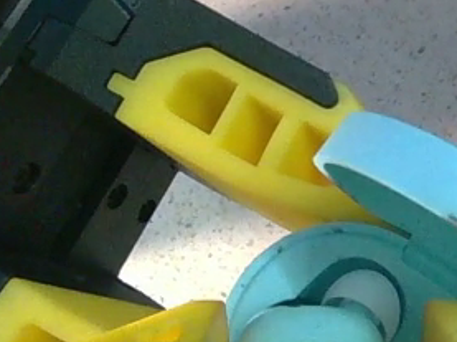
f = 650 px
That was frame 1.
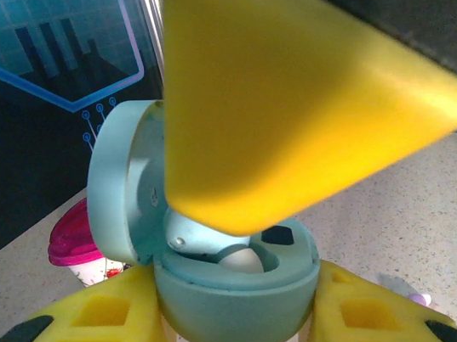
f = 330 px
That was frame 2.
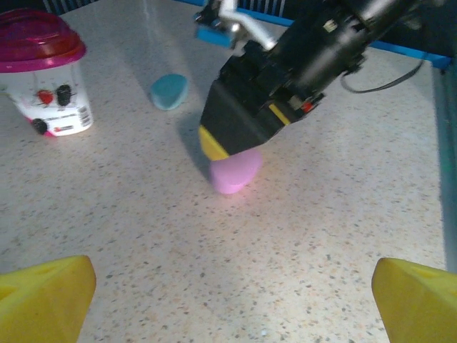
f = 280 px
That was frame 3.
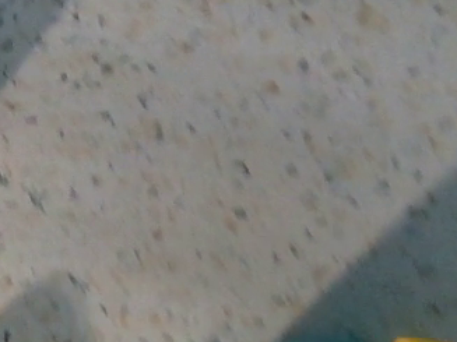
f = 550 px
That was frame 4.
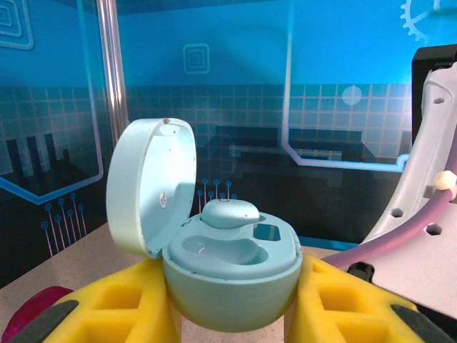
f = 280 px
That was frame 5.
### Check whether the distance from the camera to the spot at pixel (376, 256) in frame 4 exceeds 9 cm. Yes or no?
Yes.

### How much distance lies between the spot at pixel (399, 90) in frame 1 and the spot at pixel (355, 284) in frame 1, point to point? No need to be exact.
It comes to 30 cm.

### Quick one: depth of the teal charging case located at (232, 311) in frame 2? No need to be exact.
The depth is 6 cm.

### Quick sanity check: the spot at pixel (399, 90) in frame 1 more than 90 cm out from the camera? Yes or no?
No.

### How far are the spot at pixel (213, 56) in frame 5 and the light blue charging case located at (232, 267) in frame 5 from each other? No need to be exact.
74 cm or so.

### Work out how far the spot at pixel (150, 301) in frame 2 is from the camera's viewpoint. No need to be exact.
I'd say 8 cm.

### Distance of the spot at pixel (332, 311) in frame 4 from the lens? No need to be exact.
Looks like 13 cm.

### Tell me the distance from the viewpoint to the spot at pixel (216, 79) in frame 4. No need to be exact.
I'd estimate 13 cm.

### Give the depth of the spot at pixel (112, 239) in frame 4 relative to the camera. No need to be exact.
About 13 cm from the camera.

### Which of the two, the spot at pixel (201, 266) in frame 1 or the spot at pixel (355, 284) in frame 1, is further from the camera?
I think the spot at pixel (201, 266) in frame 1.

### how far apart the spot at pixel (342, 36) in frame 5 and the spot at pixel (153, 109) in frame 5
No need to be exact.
54 cm

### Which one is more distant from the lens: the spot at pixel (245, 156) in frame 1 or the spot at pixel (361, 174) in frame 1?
The spot at pixel (245, 156) in frame 1, it's more distant.

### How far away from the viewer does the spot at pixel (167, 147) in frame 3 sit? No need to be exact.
Around 32 cm.

